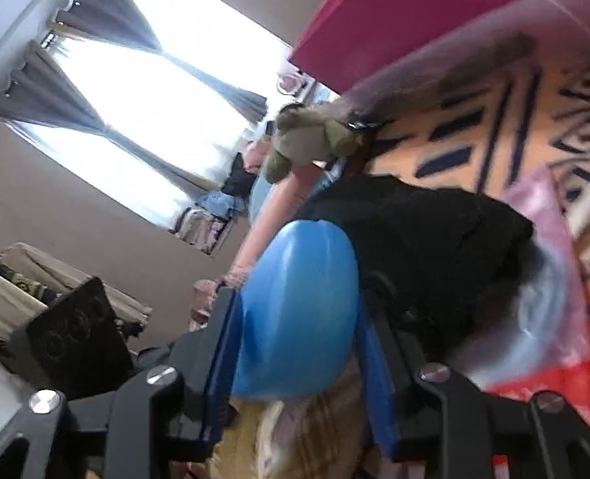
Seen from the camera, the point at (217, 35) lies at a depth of 237 centimeters.
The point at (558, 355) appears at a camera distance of 10 centimeters.
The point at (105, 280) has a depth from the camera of 210 centimeters.
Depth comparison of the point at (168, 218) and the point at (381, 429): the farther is the point at (168, 218).
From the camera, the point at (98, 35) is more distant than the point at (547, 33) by 208 centimeters.
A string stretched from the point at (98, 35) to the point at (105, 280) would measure 166 centimeters.
